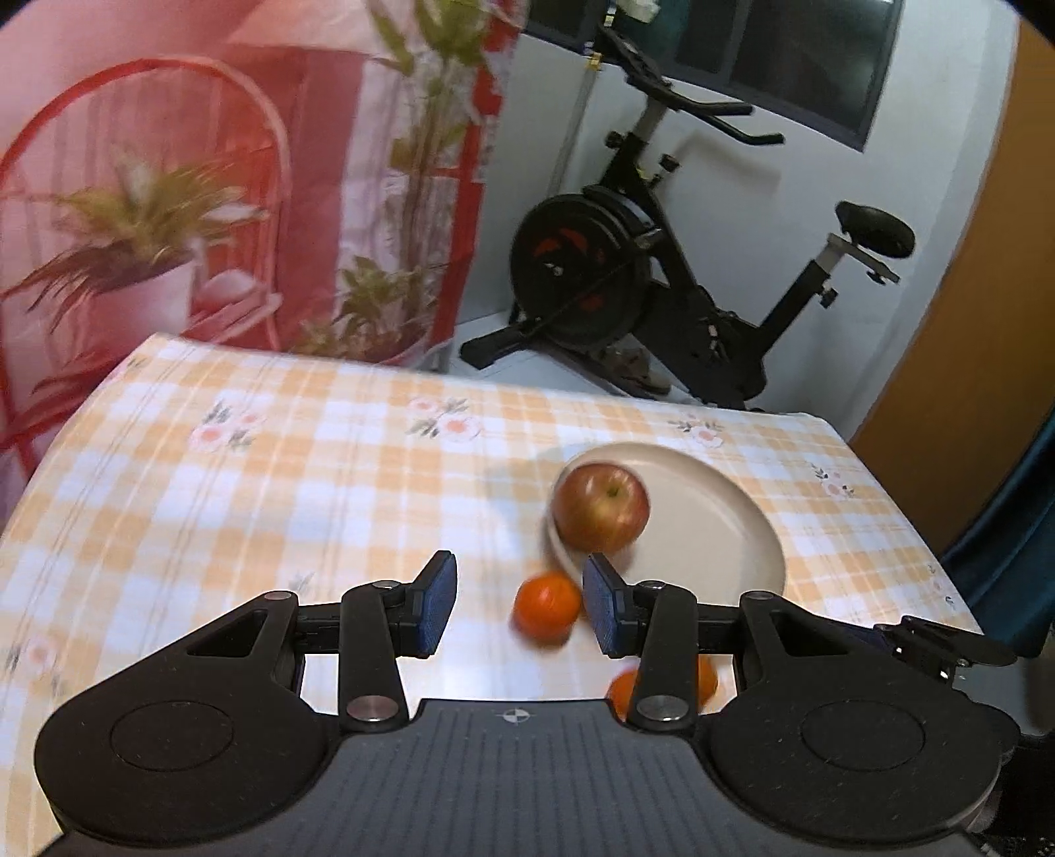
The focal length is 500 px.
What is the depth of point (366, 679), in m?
0.067
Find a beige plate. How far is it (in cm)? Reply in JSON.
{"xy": [705, 540], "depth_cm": 37.7}
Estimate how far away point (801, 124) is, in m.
1.003
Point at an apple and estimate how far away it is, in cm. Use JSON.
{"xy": [599, 507], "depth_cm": 30.8}
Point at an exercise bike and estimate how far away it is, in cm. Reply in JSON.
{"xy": [584, 251], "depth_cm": 130.9}
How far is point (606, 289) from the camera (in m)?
1.327
